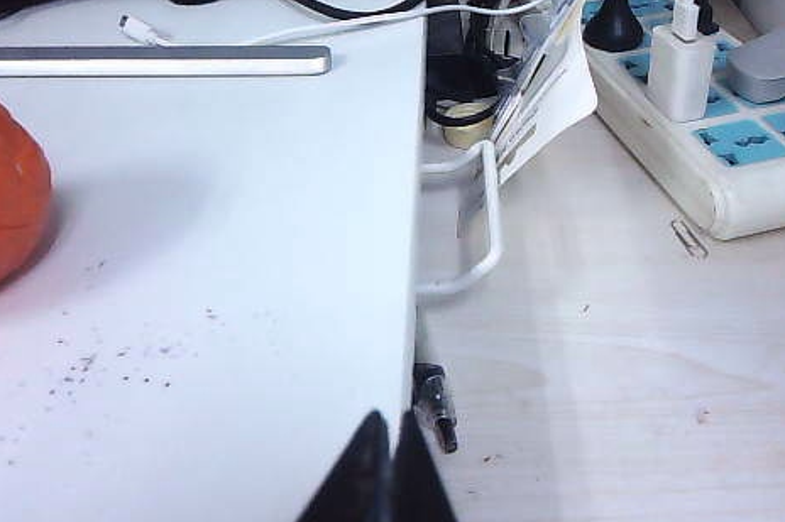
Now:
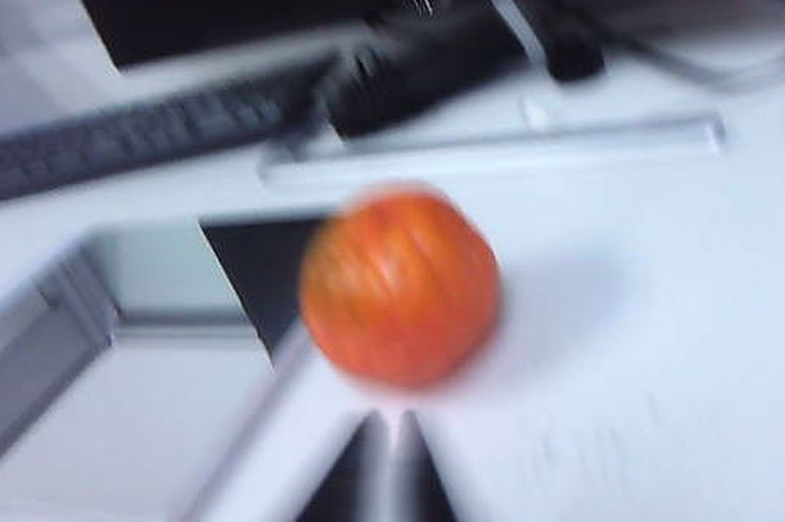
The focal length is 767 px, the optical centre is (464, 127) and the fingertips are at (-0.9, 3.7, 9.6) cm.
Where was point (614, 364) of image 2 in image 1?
[175, 278]
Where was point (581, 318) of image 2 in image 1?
[147, 235]
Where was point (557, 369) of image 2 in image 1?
[109, 286]
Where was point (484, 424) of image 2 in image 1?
[16, 348]
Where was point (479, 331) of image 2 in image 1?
[22, 251]
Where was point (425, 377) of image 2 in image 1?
out of view
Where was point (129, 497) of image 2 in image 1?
out of view
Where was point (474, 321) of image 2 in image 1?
[16, 240]
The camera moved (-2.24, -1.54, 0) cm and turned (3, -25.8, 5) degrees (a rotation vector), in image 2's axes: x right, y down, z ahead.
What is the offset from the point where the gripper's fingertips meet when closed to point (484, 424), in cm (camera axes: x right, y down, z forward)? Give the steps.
In image 1: (16, 348)
Lens distortion: small
Corrected for the turn = (16, 348) rotated by (-3, 25.8, -5) degrees = (419, 380)
Disparity in x = 419 - 484 = -65 px
Pixels from centre = 419 - 464 = -45 px
Depth = (focal length × move right - pixels from centre × move ahead) / disparity = (767 × (-2.24) - (-45) × 0) / (-65) = (-1718.08 - 0) / (-65) = -1718.08 / (-65) = 26.4 cm
Right of the camera = (x - centre x) × depth / focal length = (484 - 464) × 26.4 / 767 = 0.7 cm
Down from the camera = (y - centre y) × depth / focal length = (424 - 127) × 26.4 / 767 = 10.2 cm
Offset = (right, down, depth) - fingertips = (0.7, 10.2, 26.4) - (-0.9, 3.7, 9.6) = (1.6, 6.5, 16.8) cm
Would the fingertips close on that exact spot? no
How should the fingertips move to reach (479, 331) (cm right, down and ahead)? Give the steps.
In image 1: (22, 251)
Lens distortion: small
Corrected for the turn = (22, 251) rotated by (-3, 25.8, -5) degrees = (418, 294)
Disparity in x = 418 - 479 = -61 px
Pixels from centre = 418 - 464 = -46 px
Depth = (focal length × move right - pixels from centre × move ahead) / disparity = (767 × (-2.24) - (-46) × 0) / (-61) = (-1718.08 - 0) / (-61) = -1718.08 / (-61) = 28.2 cm
Right of the camera = (x - centre x) × depth / focal length = (479 - 464) × 28.2 / 767 = 0.6 cm
Down from the camera = (y - centre y) × depth / focal length = (331 - 127) × 28.2 / 767 = 7.5 cm
Offset = (right, down, depth) - fingertips = (0.6, 7.5, 28.2) - (-0.9, 3.7, 9.6) = (1.5, 3.8, 18.6) cm
Would the fingertips close on that exact spot? no
